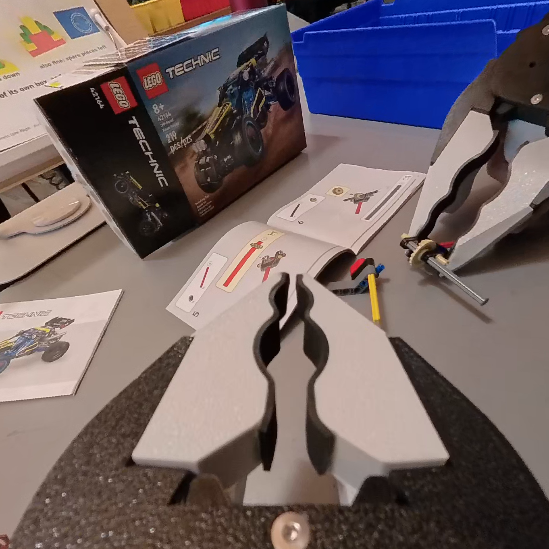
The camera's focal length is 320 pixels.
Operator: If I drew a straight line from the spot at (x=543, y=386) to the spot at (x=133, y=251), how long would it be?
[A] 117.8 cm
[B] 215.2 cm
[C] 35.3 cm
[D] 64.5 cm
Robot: [C] 35.3 cm
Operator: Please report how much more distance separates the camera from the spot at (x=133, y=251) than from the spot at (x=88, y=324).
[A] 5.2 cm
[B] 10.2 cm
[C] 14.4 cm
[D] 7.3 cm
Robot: [D] 7.3 cm
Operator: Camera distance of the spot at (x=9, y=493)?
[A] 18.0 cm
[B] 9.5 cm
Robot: [A] 18.0 cm
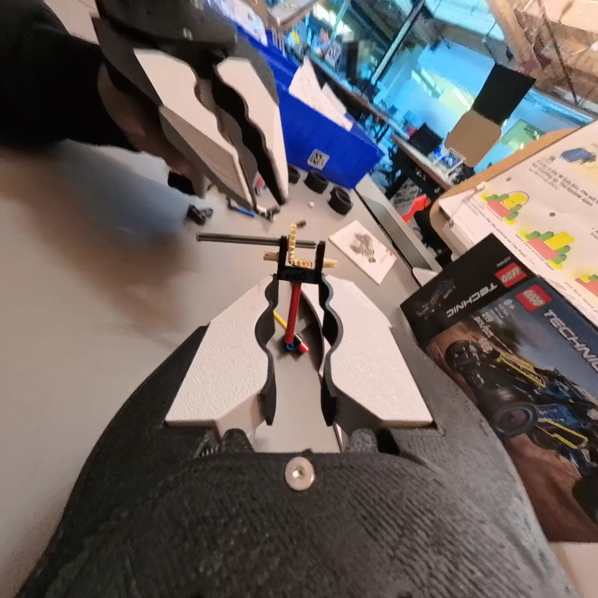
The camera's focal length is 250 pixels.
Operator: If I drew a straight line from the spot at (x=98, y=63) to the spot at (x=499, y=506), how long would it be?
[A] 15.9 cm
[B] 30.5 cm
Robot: [B] 30.5 cm
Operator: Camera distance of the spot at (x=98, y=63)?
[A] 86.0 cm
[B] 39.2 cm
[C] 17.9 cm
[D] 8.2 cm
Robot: [C] 17.9 cm
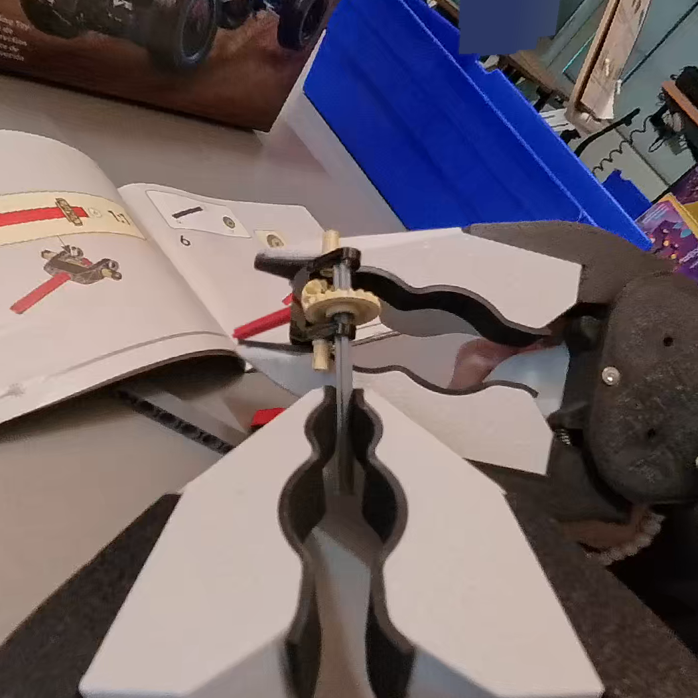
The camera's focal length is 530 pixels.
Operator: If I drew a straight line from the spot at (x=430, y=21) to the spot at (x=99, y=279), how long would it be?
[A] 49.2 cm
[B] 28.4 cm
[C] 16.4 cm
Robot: [A] 49.2 cm
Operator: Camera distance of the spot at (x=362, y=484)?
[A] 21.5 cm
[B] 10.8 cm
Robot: [A] 21.5 cm
